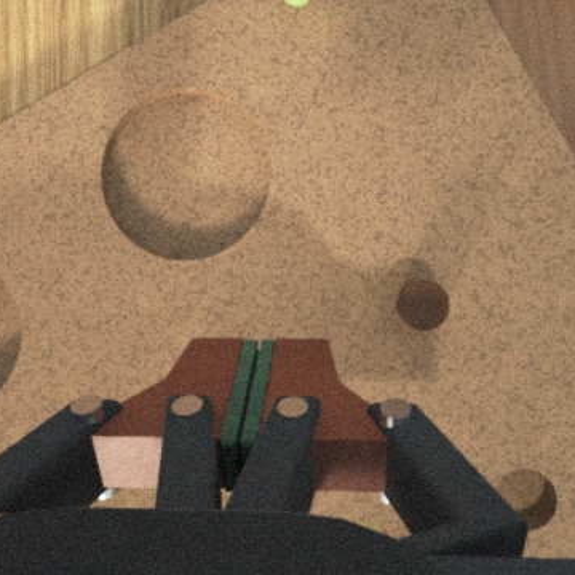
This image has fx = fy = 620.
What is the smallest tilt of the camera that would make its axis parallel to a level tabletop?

82 degrees.

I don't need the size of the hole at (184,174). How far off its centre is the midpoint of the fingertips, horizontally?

2 inches.

